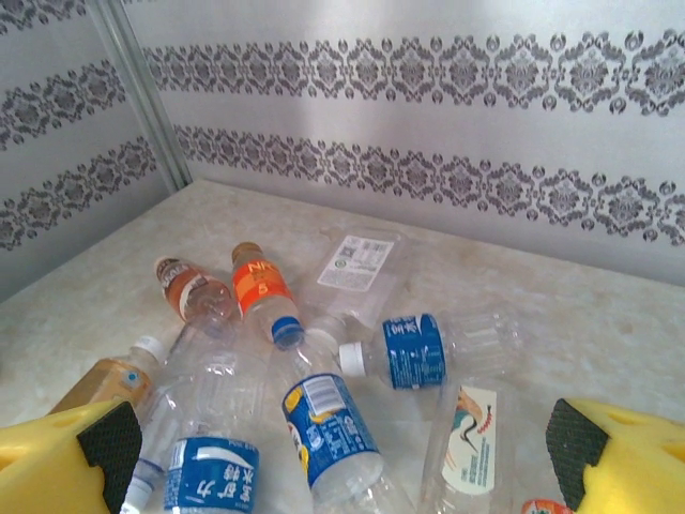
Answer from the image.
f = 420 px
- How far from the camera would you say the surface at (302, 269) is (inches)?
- 21.8 inches
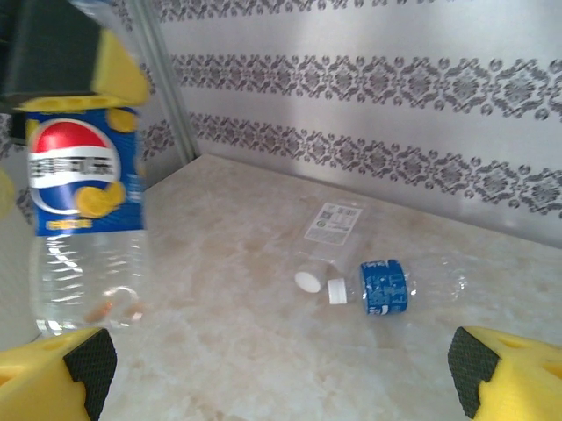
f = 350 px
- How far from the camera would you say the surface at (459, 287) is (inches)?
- 17.3 inches
